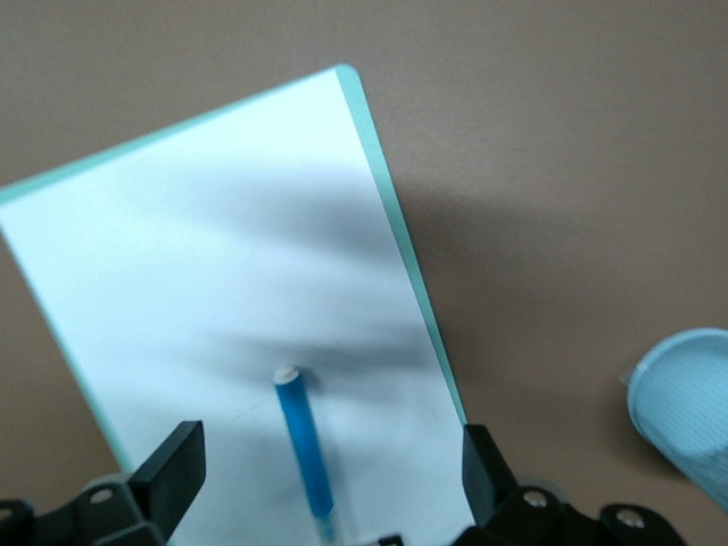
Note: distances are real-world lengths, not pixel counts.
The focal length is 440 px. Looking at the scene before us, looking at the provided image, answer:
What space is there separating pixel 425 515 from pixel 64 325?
255 mm

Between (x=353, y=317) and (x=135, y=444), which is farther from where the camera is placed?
(x=135, y=444)

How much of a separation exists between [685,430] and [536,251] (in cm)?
11.4

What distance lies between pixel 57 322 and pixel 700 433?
0.352 meters

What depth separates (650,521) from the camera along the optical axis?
9.4cm

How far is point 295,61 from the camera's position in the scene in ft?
0.754

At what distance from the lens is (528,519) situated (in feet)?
0.322

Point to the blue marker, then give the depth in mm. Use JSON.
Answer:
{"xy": [305, 457], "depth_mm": 261}

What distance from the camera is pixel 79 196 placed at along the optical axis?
0.808 ft

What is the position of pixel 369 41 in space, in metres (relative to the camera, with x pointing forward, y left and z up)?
(0.227, -0.001, 0.121)

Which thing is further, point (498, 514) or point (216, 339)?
point (216, 339)

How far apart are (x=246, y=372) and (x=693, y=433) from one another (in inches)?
9.37

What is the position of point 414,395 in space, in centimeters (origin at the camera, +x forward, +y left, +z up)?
(26.7, -2.9, -7.3)

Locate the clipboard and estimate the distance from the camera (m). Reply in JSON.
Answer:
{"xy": [216, 250], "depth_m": 0.251}

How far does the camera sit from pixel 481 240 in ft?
0.813

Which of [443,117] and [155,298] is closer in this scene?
[443,117]

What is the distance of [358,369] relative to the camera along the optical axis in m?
0.264

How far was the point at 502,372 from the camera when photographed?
26.5 centimetres

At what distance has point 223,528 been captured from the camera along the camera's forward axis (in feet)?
0.954
